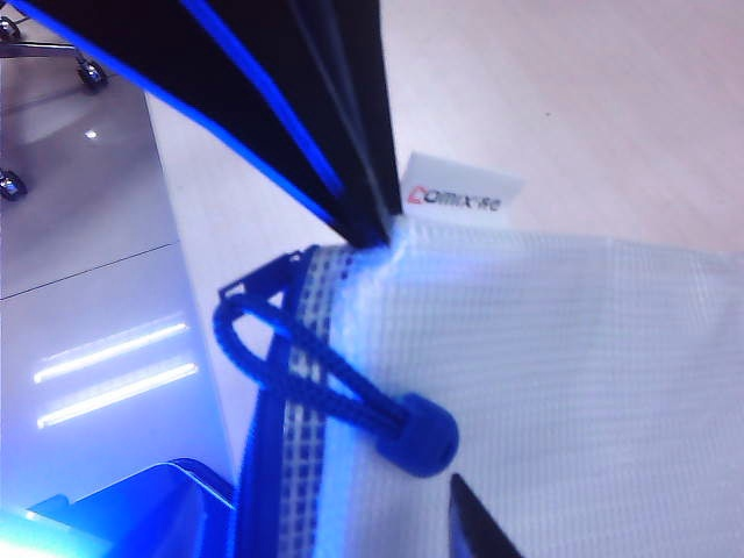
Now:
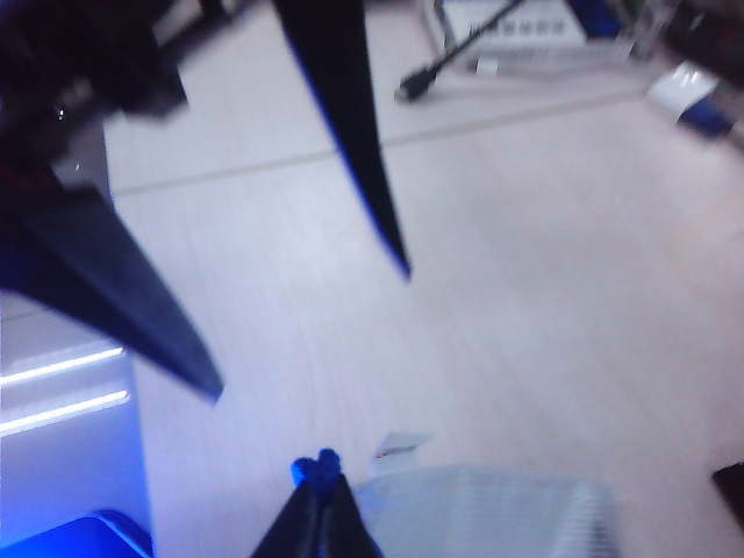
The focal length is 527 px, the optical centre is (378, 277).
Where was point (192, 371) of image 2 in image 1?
moved
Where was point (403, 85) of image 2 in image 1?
out of view
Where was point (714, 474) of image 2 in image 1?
out of view
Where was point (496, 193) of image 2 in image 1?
out of view
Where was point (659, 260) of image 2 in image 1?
out of view
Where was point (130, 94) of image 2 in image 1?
moved
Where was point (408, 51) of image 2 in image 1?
out of view
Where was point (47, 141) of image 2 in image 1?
out of view
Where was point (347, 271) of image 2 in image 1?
[443, 79]
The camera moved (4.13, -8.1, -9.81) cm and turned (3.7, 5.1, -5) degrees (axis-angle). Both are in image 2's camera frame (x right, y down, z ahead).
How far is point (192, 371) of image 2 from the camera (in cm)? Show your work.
Match in image 1: it moved, so can't triangulate
Estimated depth ≈ 14.8 cm
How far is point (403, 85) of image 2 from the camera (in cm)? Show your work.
Match in image 1: out of view, so can't triangulate
Estimated depth ≈ 49.7 cm
